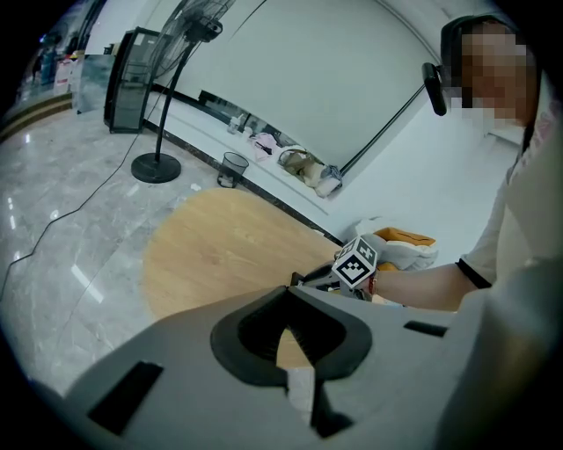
At which pixel can you see the bin, and how far away, in inches? Answer: (231, 170), 42 in
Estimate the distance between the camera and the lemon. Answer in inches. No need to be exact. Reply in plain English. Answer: There isn't a lemon in this view.
